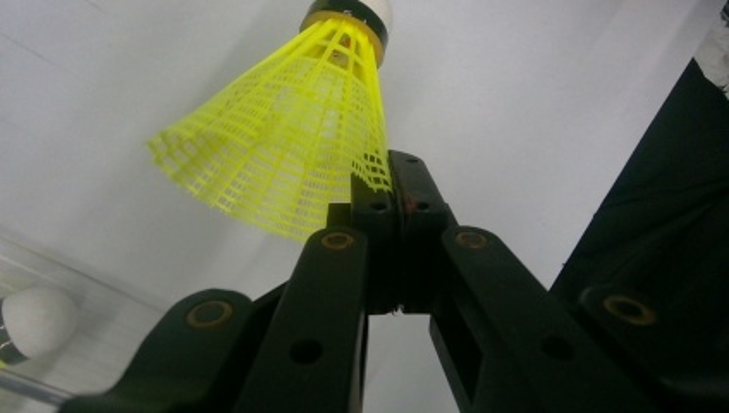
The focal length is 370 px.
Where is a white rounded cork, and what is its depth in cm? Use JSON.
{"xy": [35, 320], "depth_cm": 14.2}
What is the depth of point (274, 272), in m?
0.190
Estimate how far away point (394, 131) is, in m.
0.196
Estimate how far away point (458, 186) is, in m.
0.209
